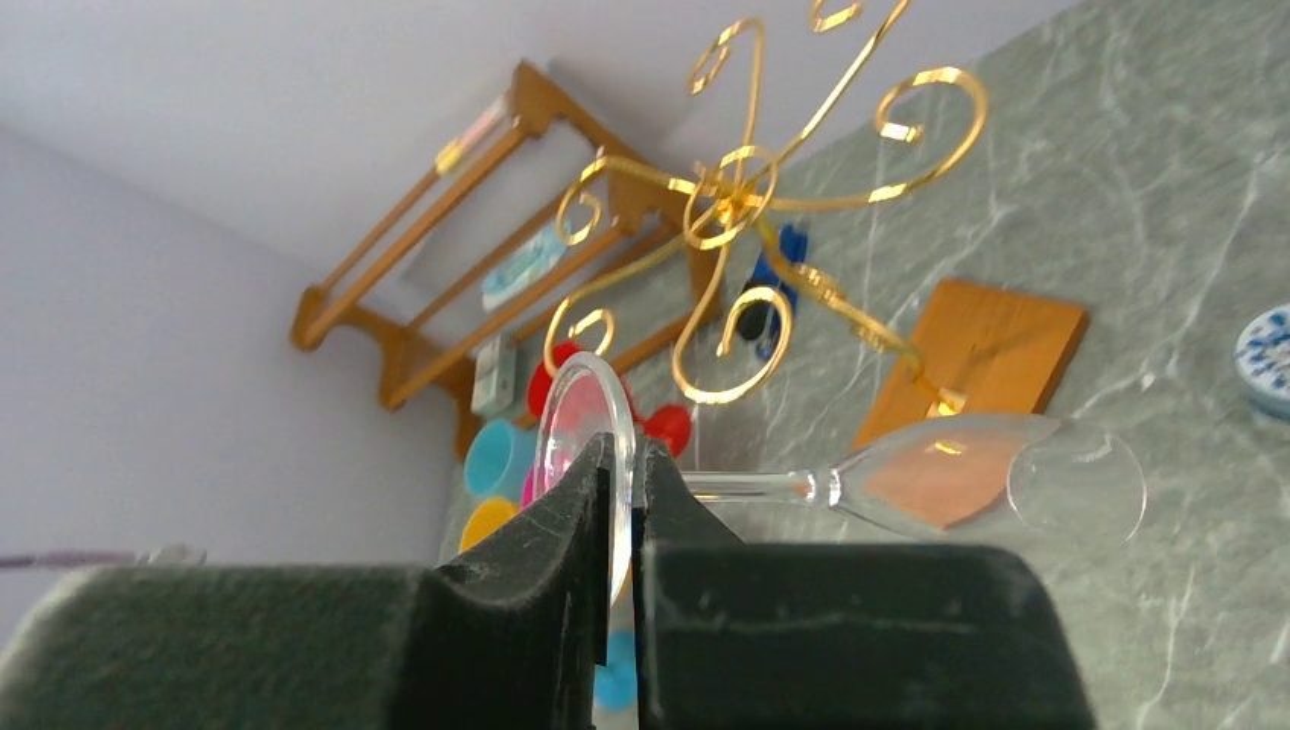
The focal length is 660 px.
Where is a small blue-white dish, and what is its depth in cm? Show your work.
Position in the image: (1251, 361)
Edge pixels: (1261, 315), (1261, 409)
Span in pixels = 409 - 315 = 94 px
Actual span ≈ 5.3 cm
Depth = focal length × actual span / span in pixels = 660 × 5.3 / 94 = 37.2 cm
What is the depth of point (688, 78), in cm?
71.5
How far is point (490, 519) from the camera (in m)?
0.663
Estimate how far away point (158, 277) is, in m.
0.851
